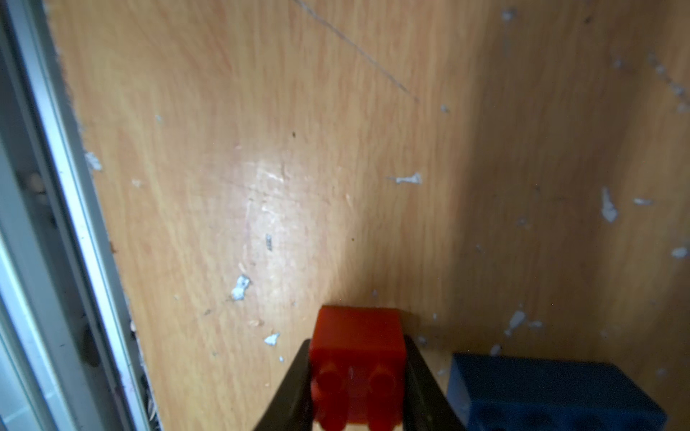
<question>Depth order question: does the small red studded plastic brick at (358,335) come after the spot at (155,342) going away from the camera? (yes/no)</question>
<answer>No</answer>
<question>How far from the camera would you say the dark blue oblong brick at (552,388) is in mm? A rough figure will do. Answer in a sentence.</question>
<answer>The depth is 86 mm.</answer>
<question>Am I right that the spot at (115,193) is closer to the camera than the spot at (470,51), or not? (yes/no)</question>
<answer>No</answer>
